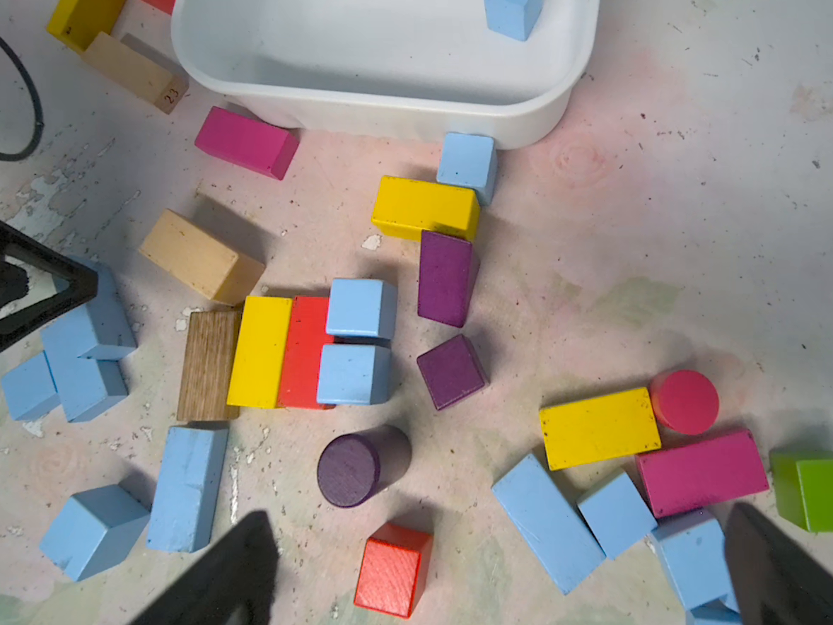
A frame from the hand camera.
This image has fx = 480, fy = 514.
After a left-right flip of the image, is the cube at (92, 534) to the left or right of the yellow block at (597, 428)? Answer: right
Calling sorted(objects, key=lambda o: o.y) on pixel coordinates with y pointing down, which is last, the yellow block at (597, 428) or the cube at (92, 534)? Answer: the cube
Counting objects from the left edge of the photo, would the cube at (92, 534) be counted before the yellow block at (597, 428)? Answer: yes
